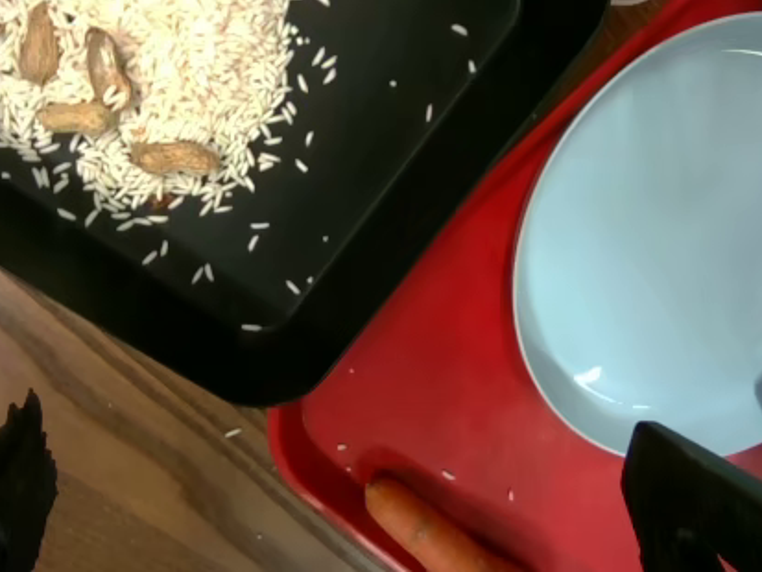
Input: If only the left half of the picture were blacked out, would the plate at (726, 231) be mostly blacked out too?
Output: No
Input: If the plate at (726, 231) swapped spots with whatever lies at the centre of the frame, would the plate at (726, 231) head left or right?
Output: Left
